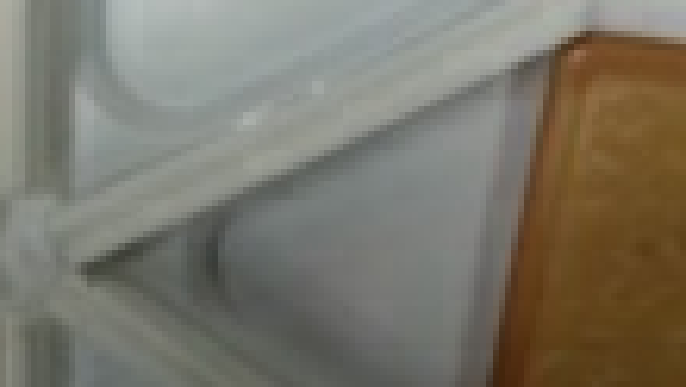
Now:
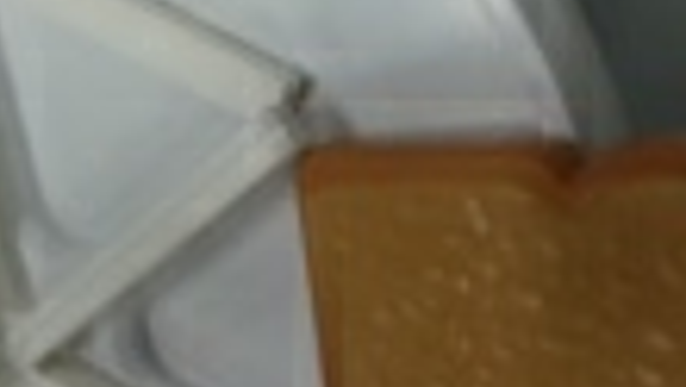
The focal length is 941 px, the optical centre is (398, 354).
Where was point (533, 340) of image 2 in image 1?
out of view
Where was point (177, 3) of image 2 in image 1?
out of view
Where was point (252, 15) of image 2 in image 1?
out of view
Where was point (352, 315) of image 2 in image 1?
[578, 257]
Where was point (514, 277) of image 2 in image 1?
out of view
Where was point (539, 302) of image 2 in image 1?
out of view
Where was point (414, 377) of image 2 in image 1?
[645, 339]
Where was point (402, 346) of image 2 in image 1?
[640, 300]
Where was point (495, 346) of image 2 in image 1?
out of view
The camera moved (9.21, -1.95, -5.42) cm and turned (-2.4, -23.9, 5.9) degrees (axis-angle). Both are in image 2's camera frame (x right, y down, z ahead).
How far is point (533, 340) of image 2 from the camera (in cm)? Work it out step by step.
Same point in image 1: out of view, so can't triangulate
Estimated depth ≈ 15.8 cm
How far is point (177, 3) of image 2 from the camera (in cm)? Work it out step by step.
Same point in image 1: out of view, so can't triangulate
Estimated depth ≈ 18.2 cm
